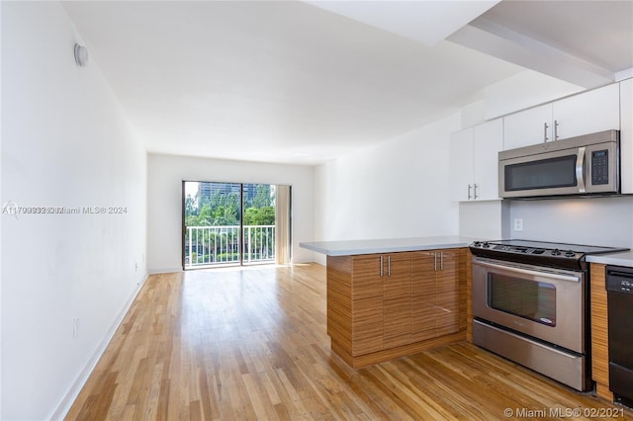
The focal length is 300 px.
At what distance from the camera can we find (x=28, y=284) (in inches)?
57.0

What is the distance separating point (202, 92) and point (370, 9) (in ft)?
7.06

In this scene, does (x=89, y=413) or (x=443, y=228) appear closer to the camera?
(x=89, y=413)

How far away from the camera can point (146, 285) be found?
203 inches

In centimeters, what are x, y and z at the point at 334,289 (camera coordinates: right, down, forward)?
(16, 67, 258)

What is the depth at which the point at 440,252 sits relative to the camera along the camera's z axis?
2.71 meters

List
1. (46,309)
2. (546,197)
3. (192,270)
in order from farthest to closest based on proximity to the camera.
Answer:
(192,270) → (546,197) → (46,309)

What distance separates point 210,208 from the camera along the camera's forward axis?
22.2 ft

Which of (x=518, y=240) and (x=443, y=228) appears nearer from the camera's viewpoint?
(x=518, y=240)

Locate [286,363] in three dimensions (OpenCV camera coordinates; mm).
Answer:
(-242, 1227, 2432)

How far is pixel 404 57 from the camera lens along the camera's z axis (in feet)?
7.84

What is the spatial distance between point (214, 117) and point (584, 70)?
141 inches

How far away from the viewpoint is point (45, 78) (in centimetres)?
162

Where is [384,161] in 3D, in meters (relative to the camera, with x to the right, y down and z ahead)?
(1.15, -0.83, 5.15)

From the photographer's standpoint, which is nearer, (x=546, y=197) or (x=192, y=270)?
(x=546, y=197)

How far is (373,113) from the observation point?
12.1ft

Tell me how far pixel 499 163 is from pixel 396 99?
3.99ft

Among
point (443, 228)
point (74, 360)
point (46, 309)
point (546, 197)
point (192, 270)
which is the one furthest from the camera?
point (192, 270)

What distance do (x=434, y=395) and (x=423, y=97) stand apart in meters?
2.71

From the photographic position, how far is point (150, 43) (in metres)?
2.17

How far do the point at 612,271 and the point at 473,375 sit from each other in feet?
3.73

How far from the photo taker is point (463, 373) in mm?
2270

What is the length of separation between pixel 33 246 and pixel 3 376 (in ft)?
1.88
